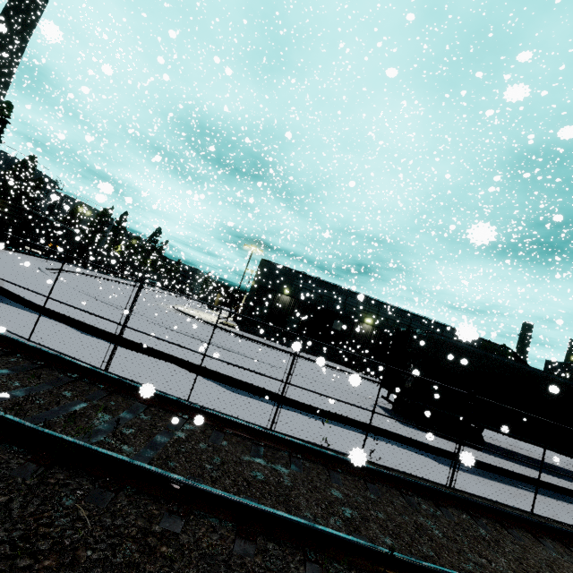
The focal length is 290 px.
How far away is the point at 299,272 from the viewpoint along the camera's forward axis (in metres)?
30.8

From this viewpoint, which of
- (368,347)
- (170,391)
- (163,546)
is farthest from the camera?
(368,347)

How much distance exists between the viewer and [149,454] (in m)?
3.61

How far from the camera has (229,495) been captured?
2.97m

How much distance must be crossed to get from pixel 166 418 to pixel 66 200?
7905 cm

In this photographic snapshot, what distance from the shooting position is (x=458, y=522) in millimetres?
4621

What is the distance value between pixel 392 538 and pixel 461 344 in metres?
9.51

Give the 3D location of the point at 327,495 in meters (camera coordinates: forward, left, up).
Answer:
(4.08, -0.58, -2.98)

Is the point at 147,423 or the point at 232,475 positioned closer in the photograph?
the point at 232,475

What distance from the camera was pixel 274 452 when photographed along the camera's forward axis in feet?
15.8

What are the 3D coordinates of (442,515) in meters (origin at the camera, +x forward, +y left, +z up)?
(4.67, -2.55, -3.73)

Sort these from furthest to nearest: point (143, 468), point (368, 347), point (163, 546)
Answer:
point (368, 347) → point (143, 468) → point (163, 546)

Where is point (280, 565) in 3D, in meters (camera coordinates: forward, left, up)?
(2.60, 0.05, -2.53)

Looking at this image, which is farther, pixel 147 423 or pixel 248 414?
pixel 248 414

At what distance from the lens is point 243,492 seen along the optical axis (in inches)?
138

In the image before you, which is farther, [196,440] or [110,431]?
[196,440]

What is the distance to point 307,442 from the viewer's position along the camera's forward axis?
602cm

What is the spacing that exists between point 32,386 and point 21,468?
2.12 m

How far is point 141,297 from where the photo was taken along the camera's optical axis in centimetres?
3212

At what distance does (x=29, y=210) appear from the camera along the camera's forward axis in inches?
1256

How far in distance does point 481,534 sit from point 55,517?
18.9 feet

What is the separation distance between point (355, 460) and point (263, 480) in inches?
73.9

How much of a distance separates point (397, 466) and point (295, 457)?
11.1 ft
